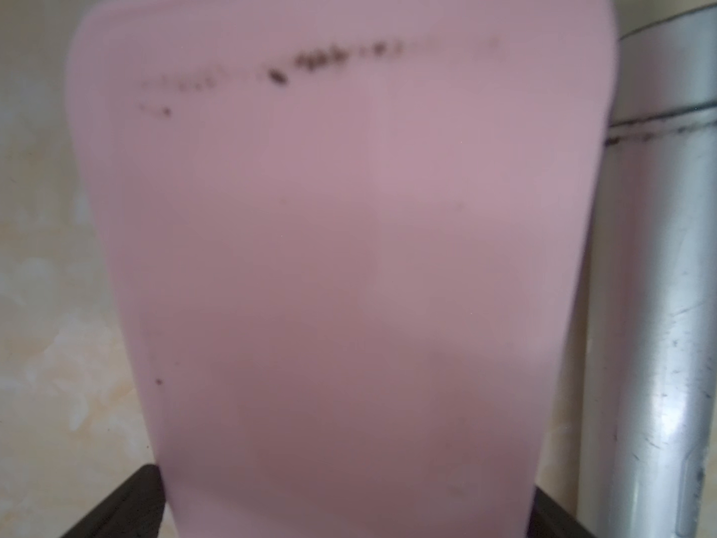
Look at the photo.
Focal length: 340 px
For the tool tip to get to the grey microphone located at (665, 312), move it 9.6 cm to the right, 4.0 cm up and 2.1 cm forward.
